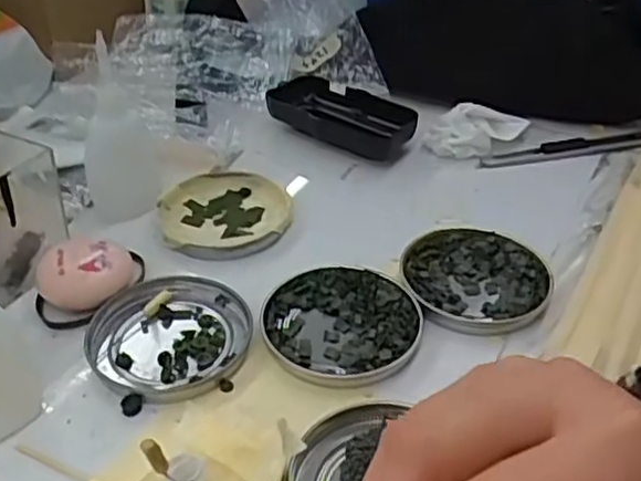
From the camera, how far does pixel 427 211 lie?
18.92 inches

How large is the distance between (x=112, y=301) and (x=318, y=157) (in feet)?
0.638

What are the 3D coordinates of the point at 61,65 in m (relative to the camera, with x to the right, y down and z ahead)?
(-0.211, -0.142, 0.591)

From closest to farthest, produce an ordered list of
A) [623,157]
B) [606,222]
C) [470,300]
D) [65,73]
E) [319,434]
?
[319,434]
[470,300]
[606,222]
[623,157]
[65,73]

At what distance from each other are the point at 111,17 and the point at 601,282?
45.1 cm

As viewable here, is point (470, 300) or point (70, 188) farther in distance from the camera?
point (70, 188)

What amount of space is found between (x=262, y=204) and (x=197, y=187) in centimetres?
4.3

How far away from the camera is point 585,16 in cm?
52.8

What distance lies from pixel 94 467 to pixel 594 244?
293 mm

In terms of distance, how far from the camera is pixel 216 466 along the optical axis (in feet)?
0.888

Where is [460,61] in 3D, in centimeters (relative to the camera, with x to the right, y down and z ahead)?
(12.3, -15.8, 64.5)

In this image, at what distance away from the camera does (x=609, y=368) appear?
0.348 meters

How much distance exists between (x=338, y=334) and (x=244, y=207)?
0.129 m

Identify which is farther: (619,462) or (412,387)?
(412,387)

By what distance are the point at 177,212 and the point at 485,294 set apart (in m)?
0.193

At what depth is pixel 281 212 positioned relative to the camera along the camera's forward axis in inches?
17.56

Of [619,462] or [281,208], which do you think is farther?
[281,208]

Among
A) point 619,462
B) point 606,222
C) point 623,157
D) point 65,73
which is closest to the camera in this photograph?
point 619,462

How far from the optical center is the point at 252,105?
0.551 meters

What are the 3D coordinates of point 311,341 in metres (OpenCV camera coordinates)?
(-0.005, 0.050, 0.369)

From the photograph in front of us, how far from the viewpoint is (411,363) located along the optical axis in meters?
0.352

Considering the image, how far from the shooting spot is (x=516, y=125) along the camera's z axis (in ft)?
1.731

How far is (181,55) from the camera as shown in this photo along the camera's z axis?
0.570m
